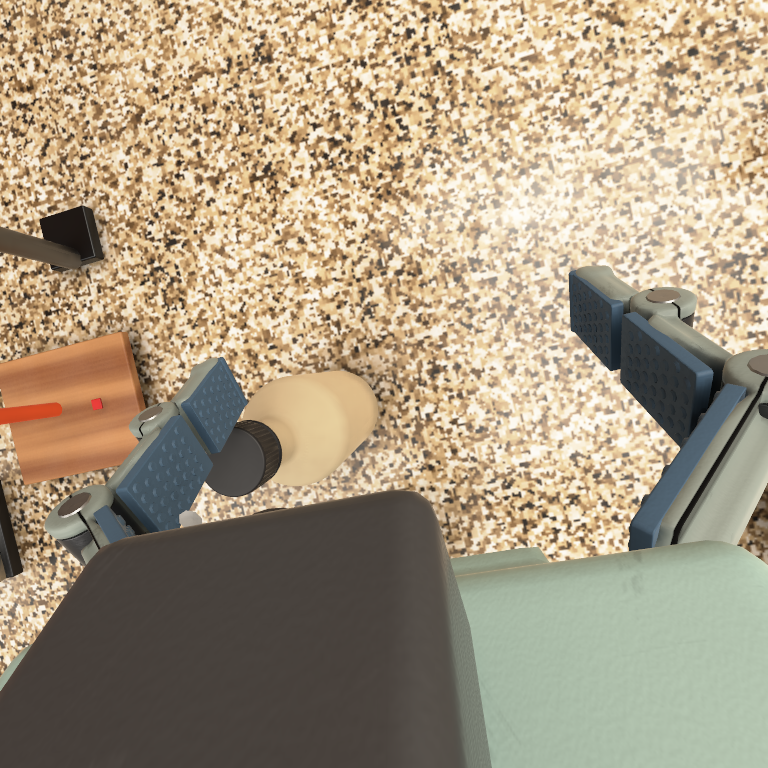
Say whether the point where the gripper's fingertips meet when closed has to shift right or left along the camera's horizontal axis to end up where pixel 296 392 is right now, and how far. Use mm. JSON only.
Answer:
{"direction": "left", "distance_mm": 55}

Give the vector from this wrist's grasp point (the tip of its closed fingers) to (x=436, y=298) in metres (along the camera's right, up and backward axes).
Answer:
(0.042, 0.057, -0.194)

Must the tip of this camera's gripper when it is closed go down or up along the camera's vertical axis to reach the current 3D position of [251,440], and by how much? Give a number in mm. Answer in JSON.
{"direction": "down", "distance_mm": 41}

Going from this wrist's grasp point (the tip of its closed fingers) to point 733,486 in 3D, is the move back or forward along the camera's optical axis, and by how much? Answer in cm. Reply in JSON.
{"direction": "back", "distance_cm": 9.6}

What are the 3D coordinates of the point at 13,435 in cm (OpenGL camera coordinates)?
(-35.7, -5.0, -40.7)

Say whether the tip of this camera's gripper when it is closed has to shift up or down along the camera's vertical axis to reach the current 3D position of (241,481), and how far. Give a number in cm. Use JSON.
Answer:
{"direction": "down", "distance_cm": 5.9}

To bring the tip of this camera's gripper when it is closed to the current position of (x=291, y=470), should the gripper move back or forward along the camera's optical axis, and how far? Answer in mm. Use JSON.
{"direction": "forward", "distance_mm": 69}

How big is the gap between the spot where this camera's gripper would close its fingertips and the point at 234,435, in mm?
80

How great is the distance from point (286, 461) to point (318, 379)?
0.061 m

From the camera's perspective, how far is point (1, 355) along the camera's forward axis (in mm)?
430

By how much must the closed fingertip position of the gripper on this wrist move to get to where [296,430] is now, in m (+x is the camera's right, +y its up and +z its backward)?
(-0.051, -0.042, -0.059)

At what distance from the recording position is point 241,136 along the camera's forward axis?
0.381m

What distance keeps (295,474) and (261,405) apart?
0.146ft

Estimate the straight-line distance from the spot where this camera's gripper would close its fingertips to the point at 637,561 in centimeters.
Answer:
13.3

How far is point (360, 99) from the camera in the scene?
0.365m

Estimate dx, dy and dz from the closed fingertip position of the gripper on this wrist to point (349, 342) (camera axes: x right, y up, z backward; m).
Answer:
(-0.034, 0.020, -0.207)

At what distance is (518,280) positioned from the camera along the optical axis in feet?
1.165

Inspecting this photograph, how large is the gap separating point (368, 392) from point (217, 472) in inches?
7.03

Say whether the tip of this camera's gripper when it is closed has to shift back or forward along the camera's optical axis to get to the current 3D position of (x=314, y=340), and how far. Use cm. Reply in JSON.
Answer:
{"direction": "forward", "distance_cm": 21.1}

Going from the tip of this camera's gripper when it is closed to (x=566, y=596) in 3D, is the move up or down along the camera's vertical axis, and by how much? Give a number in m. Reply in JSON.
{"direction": "down", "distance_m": 0.039}
